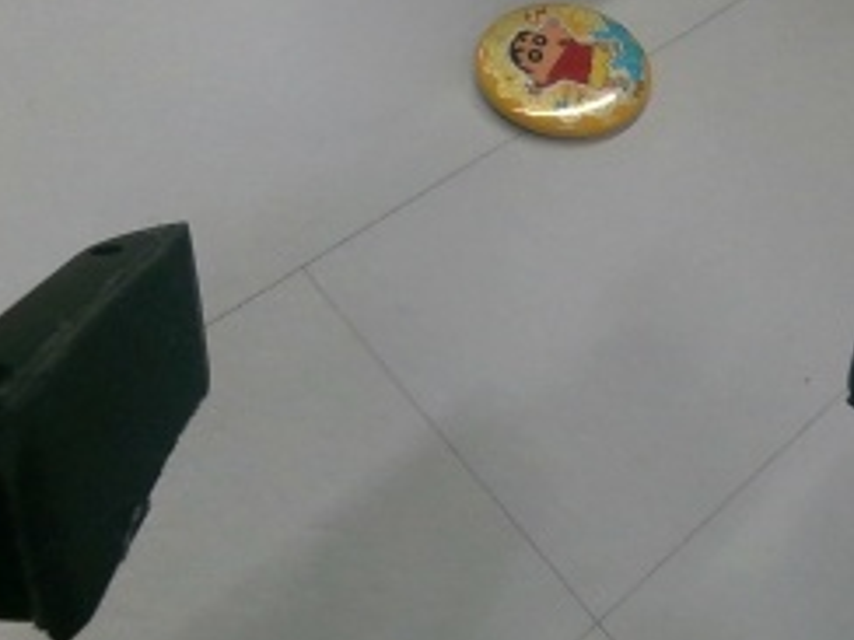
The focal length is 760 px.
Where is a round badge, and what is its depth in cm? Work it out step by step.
Pixel: (561, 61)
Edges: (477, 69), (649, 69)
Size in pixels = 649 - 477 = 172 px
Real size ≈ 4.2 cm
Depth = focal length × real size / size in pixels = 760 × 4.2 / 172 = 18.6 cm
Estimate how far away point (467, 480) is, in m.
0.14
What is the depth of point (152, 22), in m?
0.20
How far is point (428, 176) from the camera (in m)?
0.17
